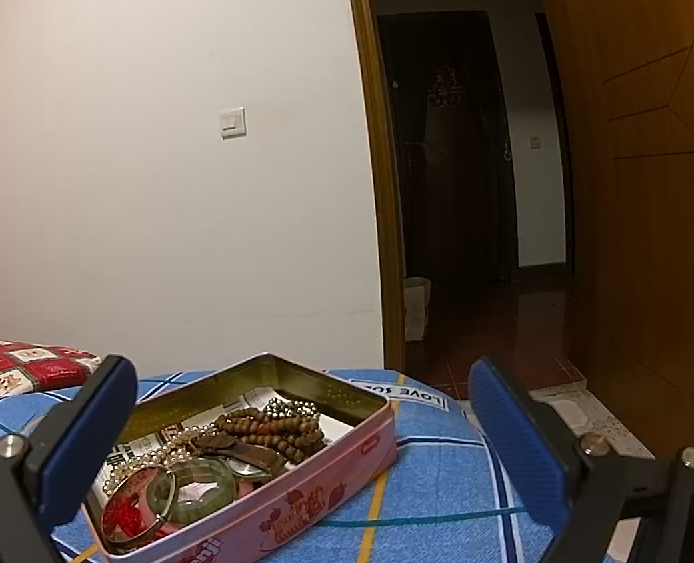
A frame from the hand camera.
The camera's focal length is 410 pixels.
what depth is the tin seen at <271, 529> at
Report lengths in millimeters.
193 mm or so.
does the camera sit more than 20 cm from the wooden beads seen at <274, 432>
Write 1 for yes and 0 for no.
1
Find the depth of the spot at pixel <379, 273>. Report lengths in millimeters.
Roughly 1350 mm.
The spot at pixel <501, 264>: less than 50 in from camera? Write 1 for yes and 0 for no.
0
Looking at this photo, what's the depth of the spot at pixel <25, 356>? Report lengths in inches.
About 19.7 in from the camera.
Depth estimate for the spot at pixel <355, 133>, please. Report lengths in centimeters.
The spot at pixel <355, 133> sits about 124.5 cm away.
